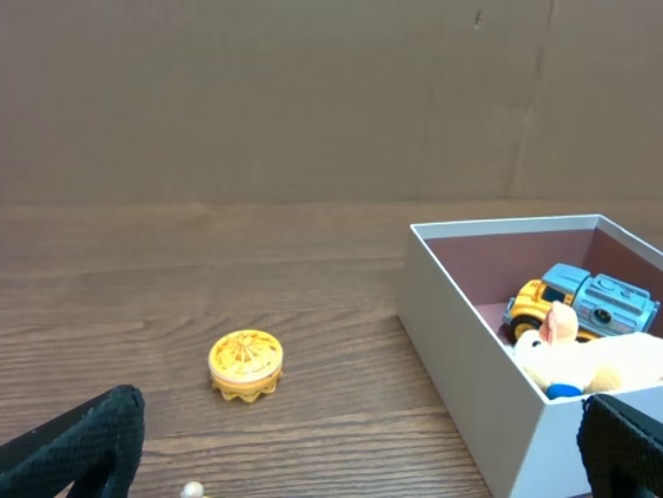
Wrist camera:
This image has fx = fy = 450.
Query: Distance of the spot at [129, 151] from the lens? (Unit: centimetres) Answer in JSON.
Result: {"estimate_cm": 56.2}
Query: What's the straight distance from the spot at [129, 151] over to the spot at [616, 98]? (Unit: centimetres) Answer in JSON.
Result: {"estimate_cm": 65.8}
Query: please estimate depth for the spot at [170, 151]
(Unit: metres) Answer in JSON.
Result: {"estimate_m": 0.568}
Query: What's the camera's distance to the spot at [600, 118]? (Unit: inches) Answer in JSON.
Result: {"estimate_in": 24.2}
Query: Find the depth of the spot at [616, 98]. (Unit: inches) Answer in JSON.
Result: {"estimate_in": 23.8}
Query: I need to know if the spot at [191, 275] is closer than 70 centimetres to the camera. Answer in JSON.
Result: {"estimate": true}
